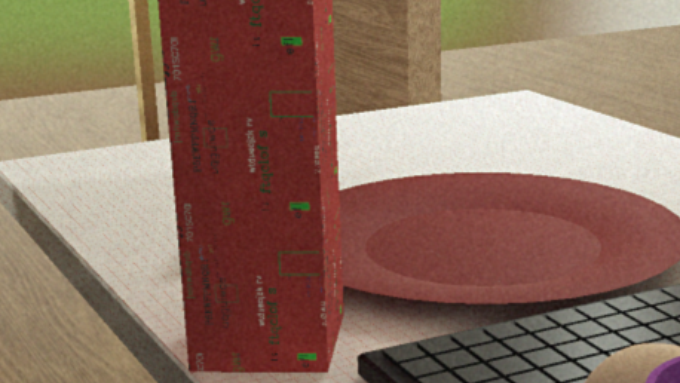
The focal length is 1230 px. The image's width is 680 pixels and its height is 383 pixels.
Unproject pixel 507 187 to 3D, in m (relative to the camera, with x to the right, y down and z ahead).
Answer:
(0.120, -0.003, 0.885)

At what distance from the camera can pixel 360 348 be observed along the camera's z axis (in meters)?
0.650

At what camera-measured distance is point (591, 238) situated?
2.608 ft

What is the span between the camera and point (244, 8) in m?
0.573

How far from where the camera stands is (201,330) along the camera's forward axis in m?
0.622

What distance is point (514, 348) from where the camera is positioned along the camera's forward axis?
0.601 meters

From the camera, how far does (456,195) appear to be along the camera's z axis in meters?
0.878

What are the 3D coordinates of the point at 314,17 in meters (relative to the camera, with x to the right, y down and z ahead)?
(-0.012, -0.079, 0.573)

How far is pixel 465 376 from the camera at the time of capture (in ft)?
1.877

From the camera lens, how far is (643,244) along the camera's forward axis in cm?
75.9

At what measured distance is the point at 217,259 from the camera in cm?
61.0
